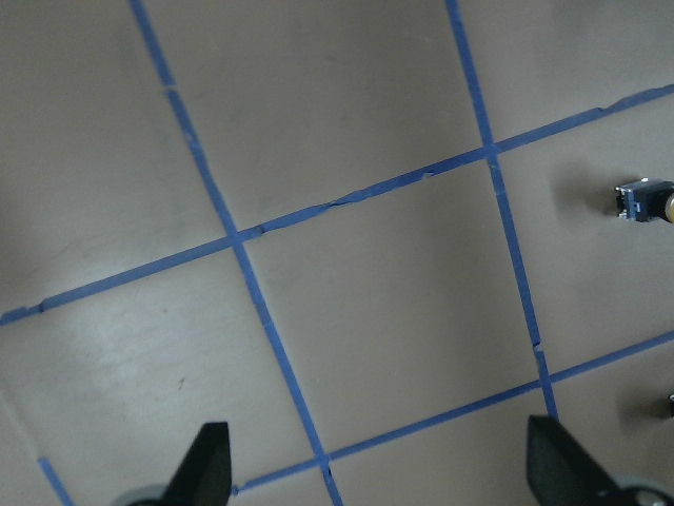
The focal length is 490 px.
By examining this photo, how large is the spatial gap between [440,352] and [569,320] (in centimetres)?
13.2

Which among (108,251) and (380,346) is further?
(380,346)

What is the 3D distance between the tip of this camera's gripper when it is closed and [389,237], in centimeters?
29.2

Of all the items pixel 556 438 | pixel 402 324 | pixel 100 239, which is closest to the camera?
pixel 556 438

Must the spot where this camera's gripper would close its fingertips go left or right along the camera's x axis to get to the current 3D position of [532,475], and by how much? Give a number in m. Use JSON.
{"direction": "right", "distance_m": 0.045}

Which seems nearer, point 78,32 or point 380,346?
point 78,32

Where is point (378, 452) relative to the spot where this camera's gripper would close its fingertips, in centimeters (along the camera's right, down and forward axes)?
(2.5, 14.6, 33.5)

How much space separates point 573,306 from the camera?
0.477m

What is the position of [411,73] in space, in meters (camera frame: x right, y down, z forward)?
(0.057, -0.148, 0.409)

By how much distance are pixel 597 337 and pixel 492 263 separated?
142 mm

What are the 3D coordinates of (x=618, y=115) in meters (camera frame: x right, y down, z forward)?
(0.248, -0.121, 0.436)

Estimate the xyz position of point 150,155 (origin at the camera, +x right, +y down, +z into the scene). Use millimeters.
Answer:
(-160, -78, 403)

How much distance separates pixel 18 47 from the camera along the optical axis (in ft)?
1.228

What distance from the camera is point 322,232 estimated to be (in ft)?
1.422

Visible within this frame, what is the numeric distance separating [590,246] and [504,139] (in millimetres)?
136

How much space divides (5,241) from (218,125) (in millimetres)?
205

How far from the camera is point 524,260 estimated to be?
0.460 m

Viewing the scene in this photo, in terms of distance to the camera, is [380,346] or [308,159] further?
[380,346]

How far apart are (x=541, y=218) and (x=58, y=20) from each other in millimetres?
437

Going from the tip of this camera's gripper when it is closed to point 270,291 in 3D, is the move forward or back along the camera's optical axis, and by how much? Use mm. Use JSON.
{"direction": "forward", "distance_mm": 282}

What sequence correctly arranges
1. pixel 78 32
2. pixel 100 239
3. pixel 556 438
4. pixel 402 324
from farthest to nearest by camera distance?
pixel 402 324 > pixel 100 239 > pixel 78 32 > pixel 556 438

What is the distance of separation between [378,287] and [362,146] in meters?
0.129

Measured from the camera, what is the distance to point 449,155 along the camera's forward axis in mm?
429

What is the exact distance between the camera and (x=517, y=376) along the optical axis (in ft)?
1.606

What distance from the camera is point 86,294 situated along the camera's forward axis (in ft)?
1.395

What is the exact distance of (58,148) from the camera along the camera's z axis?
1.295ft

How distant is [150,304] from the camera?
433 millimetres
